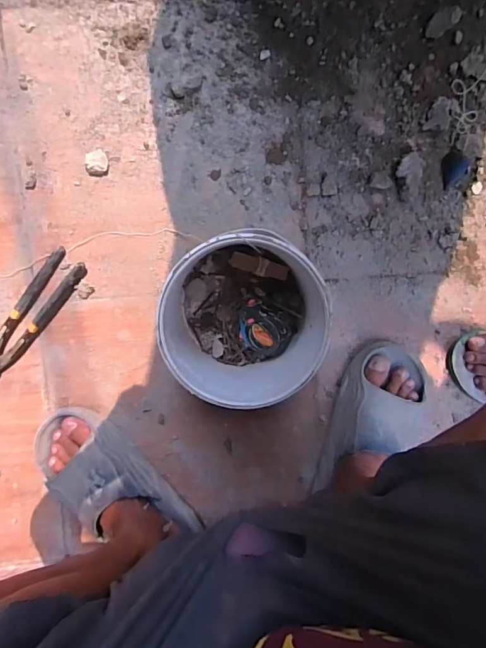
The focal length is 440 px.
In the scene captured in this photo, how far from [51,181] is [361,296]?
0.477 metres

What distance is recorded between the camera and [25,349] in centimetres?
63.9

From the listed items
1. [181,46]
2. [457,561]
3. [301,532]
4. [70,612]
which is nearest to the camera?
[457,561]

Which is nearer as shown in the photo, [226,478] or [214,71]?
[214,71]

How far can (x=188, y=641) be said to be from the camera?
0.318 m

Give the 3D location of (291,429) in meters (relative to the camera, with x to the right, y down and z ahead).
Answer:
(0.076, 0.163, 0.677)

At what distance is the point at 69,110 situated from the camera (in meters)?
0.601

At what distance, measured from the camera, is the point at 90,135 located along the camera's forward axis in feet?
1.988

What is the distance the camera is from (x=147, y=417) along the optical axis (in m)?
0.657

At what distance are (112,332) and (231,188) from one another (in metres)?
0.271

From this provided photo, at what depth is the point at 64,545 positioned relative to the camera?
26.48 inches

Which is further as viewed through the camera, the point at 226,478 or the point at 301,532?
the point at 226,478

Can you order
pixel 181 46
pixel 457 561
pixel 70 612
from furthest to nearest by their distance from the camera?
pixel 181 46
pixel 70 612
pixel 457 561

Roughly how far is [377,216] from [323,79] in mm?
205

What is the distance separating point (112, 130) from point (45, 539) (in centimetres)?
61.8

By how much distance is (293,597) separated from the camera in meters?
0.346

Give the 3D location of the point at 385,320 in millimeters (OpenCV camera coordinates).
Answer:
(218, -7, 665)

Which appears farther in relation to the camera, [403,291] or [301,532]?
[403,291]

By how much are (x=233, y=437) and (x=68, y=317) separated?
0.990ft

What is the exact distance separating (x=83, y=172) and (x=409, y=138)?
1.535 ft

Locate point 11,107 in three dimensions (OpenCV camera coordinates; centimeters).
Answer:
(-32.0, -30.0, 60.2)

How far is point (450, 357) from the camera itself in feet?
2.184

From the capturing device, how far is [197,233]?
0.633m
